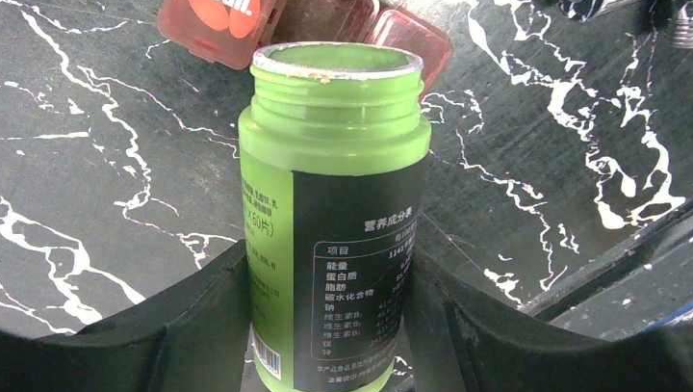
> Is the spot at pixel (378, 84) nearer the camera than the spot at pixel (671, 374), or is it the reverse? Use a full sentence.
The spot at pixel (378, 84) and the spot at pixel (671, 374) differ in depth, and the closer of them is the spot at pixel (671, 374).
> Is the spot at pixel (561, 266) nearer the camera than the spot at pixel (299, 197), or is it the reverse? Use a full sentence.
The spot at pixel (561, 266) and the spot at pixel (299, 197) differ in depth, and the closer of them is the spot at pixel (299, 197).
> Is the spot at pixel (263, 86) nearer the camera than the spot at pixel (115, 291), or is it the reverse? Use a full sentence.
The spot at pixel (263, 86) and the spot at pixel (115, 291) differ in depth, and the closer of them is the spot at pixel (263, 86).
> How far is the spot at pixel (376, 84) from me, looking through this camera (millimeters)? Use a full sentence.
The estimated depth of the spot at pixel (376, 84) from the camera is 86 mm.
